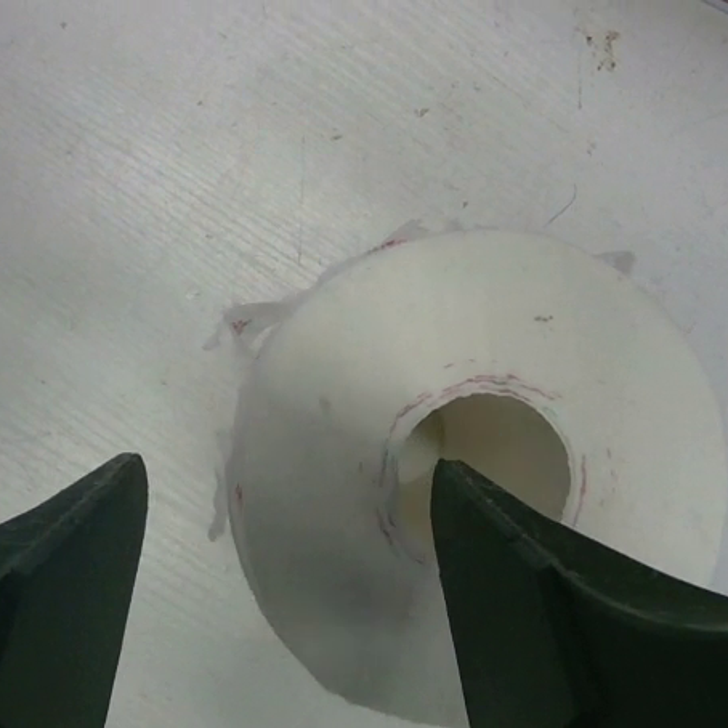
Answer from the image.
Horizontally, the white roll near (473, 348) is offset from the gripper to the right.
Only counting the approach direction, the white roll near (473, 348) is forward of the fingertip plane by 1.9 centimetres.
